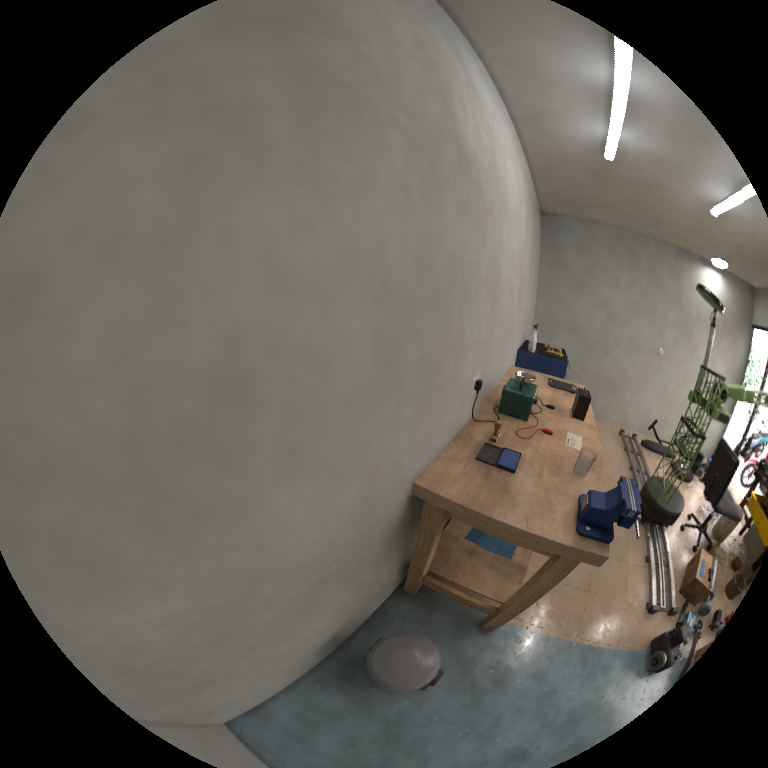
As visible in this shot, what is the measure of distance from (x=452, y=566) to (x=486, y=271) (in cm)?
127.1

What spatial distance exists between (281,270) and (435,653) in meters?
1.10

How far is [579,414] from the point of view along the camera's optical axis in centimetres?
99.1

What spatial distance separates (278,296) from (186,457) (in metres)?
0.19

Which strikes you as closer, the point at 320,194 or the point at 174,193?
the point at 174,193

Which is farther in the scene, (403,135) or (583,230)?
(583,230)

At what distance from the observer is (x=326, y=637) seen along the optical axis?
22.43 inches

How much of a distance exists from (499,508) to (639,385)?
3566 mm

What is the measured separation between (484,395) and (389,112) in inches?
45.96

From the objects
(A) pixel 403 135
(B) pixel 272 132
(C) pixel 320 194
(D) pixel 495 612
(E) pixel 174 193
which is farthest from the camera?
(D) pixel 495 612

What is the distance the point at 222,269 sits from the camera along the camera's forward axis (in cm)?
18.1

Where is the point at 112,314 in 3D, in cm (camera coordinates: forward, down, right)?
(11.0, -5.5, -21.4)

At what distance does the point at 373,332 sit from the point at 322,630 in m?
0.92

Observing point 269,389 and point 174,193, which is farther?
point 269,389

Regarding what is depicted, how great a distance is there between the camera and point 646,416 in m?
2.15

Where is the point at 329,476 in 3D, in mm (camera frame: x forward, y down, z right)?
(384, 150, -88)

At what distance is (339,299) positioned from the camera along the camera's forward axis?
12.16 inches

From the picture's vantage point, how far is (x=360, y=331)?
0.36m

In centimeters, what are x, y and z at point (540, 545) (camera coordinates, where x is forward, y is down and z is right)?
(46.9, 41.7, 40.4)

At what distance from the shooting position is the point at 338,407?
36.2 cm

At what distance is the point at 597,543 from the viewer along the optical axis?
0.39m

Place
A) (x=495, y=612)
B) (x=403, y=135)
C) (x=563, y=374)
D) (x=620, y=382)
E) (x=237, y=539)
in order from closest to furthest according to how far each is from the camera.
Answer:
(x=237, y=539), (x=403, y=135), (x=495, y=612), (x=563, y=374), (x=620, y=382)

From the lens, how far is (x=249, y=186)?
0.546 ft
